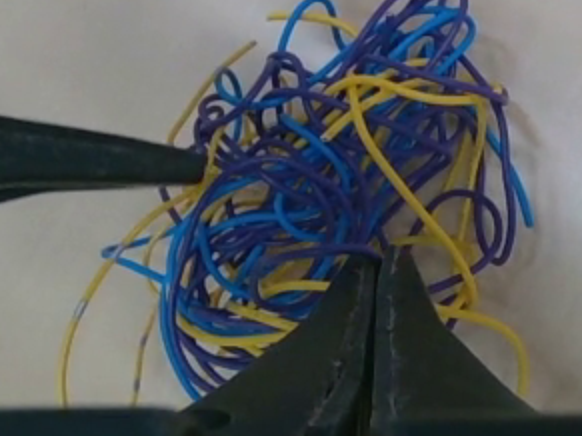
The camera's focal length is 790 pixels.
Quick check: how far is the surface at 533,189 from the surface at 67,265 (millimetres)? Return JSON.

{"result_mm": 143}

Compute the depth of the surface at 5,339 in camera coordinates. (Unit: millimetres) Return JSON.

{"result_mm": 259}

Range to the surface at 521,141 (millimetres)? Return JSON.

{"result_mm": 193}

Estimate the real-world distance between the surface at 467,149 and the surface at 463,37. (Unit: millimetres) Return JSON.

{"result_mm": 33}

